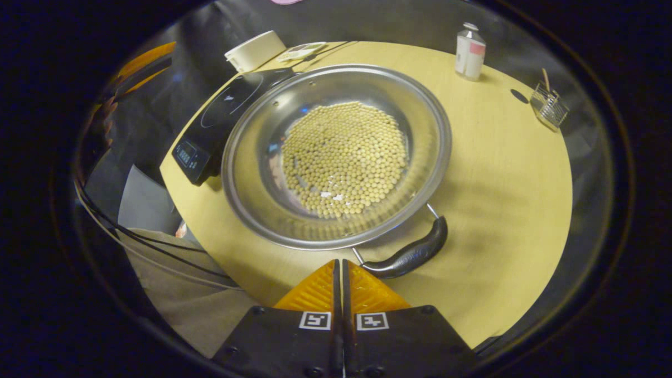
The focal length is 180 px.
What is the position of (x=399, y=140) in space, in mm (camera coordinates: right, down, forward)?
(76, -66, 196)

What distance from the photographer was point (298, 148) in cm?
22.5

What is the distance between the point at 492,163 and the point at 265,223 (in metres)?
0.295

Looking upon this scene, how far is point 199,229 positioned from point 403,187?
1.125ft

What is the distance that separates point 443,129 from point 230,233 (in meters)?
0.307

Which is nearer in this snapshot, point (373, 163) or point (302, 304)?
point (302, 304)

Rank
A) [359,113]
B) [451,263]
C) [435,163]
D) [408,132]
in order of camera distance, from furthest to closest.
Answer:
[359,113]
[408,132]
[451,263]
[435,163]

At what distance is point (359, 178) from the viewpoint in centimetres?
19.5

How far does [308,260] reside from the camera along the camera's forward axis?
188 mm

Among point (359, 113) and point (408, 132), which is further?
point (359, 113)

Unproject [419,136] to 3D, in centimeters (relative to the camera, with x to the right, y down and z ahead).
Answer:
(9.1, -6.6, 17.2)

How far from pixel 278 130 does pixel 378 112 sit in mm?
143

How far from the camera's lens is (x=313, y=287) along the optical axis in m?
0.096

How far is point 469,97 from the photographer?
0.721ft

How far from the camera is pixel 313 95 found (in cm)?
22.1

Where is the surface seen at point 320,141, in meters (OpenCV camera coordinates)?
(-0.020, -0.070, 0.221)

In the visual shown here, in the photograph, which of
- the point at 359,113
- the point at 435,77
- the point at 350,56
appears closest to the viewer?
the point at 359,113

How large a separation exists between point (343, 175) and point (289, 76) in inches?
9.88

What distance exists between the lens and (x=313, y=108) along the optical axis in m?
0.233

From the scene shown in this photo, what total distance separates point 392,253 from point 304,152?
17.4cm

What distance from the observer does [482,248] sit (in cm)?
14.3

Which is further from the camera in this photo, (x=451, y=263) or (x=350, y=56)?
(x=350, y=56)

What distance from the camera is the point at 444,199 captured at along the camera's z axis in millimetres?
180
